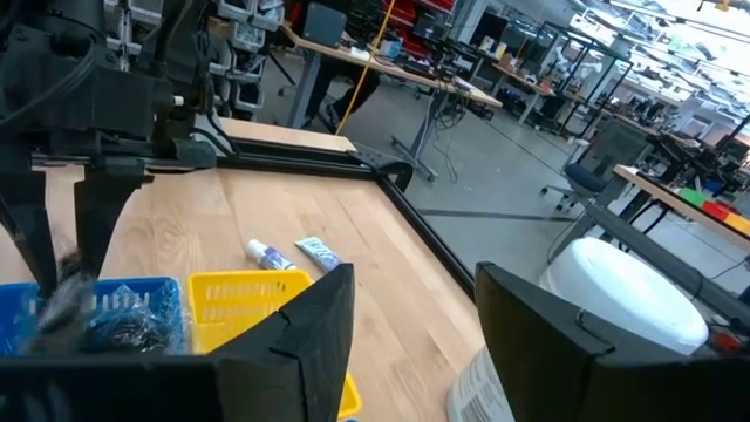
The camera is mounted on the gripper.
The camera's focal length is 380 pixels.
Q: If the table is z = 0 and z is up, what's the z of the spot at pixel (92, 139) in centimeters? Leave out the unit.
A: 18.4
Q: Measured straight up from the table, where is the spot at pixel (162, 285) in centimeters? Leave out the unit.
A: 6.0
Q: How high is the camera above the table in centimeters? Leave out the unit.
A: 31.8
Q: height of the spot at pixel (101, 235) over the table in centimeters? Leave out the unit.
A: 12.3
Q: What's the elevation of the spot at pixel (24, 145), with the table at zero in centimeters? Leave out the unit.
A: 17.7
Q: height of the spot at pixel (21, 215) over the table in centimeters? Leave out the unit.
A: 14.4
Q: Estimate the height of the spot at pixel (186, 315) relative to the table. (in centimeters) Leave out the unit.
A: 6.4
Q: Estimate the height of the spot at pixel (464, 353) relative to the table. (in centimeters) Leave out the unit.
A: 0.0
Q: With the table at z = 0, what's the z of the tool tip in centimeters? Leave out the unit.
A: 25.5
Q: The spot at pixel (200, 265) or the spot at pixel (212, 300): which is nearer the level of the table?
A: spot at pixel (200, 265)
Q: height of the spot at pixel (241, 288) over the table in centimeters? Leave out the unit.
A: 4.1
